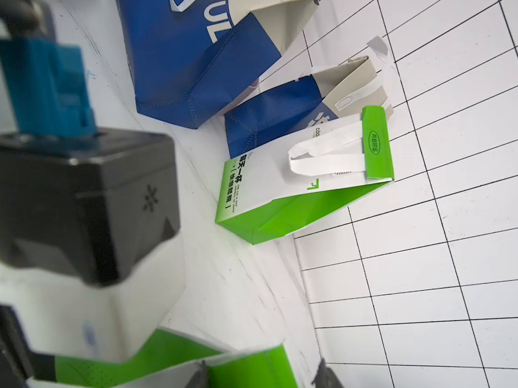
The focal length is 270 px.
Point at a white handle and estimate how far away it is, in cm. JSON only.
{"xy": [325, 163], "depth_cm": 34.9}
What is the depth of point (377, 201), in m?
0.571
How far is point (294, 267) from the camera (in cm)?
63.2
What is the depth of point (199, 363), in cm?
9.8
